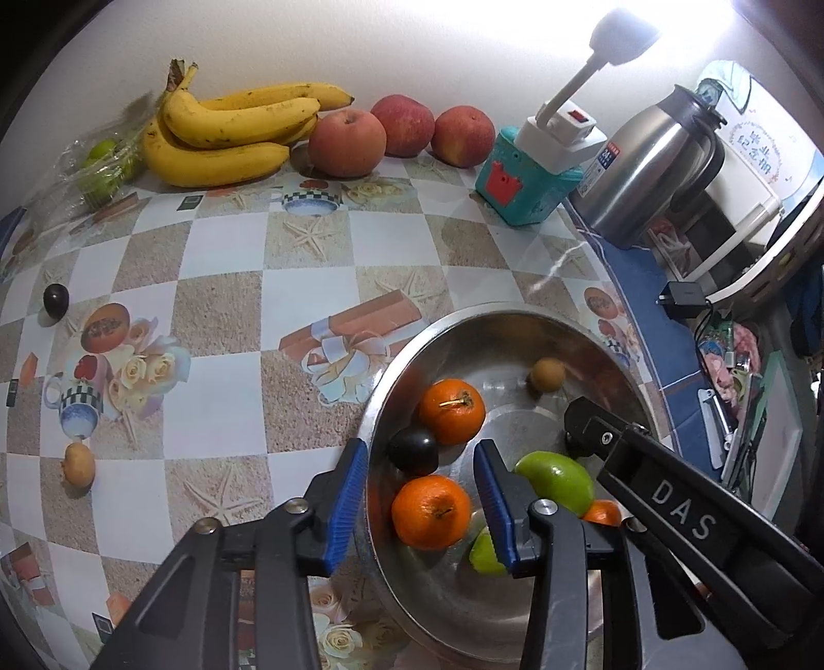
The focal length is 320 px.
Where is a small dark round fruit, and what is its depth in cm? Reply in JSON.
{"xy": [413, 447], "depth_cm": 15.3}
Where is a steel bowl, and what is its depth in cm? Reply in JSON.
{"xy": [470, 617], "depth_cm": 13.9}
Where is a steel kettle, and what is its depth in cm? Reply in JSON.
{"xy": [642, 161], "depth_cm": 26.8}
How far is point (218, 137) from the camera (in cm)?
17.9
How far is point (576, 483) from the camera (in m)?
0.160
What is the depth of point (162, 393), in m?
0.144
